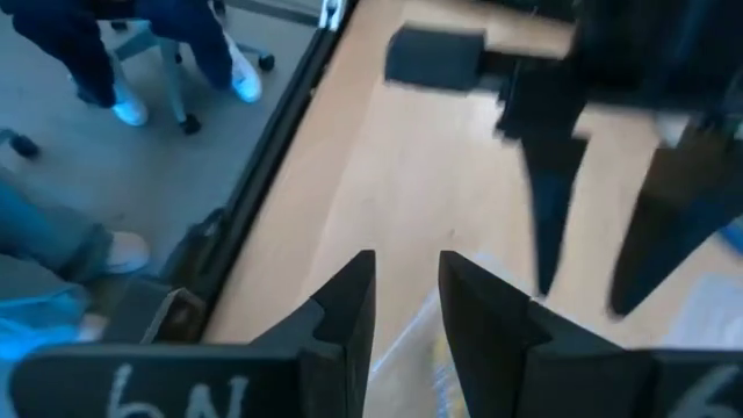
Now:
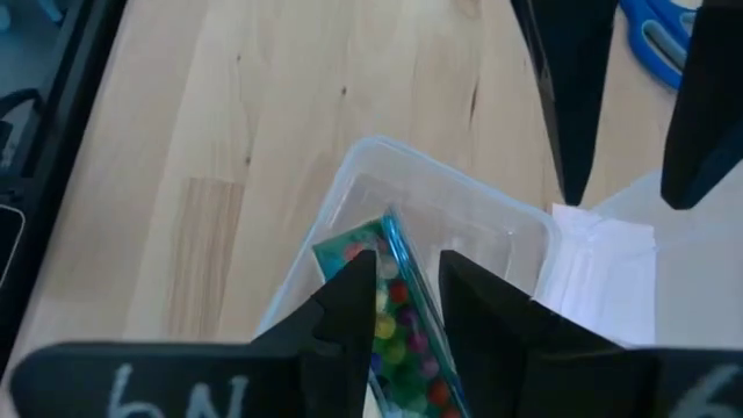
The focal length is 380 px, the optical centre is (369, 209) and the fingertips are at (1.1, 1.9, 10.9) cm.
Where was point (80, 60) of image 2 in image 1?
[255, 189]
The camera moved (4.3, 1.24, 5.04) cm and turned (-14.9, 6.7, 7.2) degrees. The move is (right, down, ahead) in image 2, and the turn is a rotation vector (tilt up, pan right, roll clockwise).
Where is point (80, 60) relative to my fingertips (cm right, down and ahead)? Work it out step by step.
In image 1: (255, 189)
Lens distortion: small
Without the rotation = (255, 189) rotated by (14.9, -6.7, -7.2) degrees = (190, 102)
Shift in x = 190 - 80 = 110 px
Pixels from centre = 190 - 369 = -179 px
Depth = (focal length * move right - pixels from centre * move ahead) / shift = (380 * 4.3 - (-179) * 5.04) / 110 = (1634 - (-902.16)) / 110 = 2536.16 / 110 = 23.1 cm
Right of the camera: about -17.9 cm
Down from the camera: about -9.1 cm
Offset = (right, down, depth) - fingertips = (-17.9, -9.1, 23.1) - (1.1, 1.9, 10.9) = (-19.0, -11.0, 12.2) cm
Is that point where the fingertips would close? no
